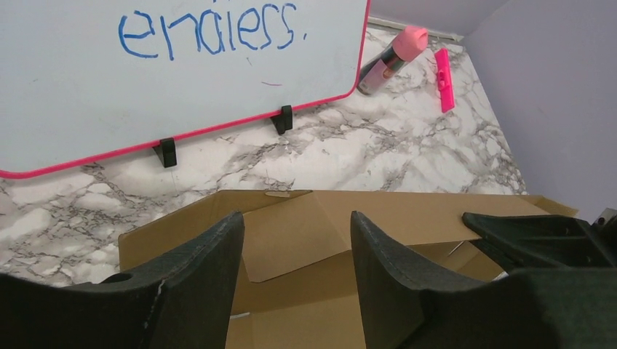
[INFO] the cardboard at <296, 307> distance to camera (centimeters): 34.7
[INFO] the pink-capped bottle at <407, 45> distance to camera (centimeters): 43.8
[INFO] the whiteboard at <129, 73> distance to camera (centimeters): 26.9
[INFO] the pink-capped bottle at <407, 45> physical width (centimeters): 3.6
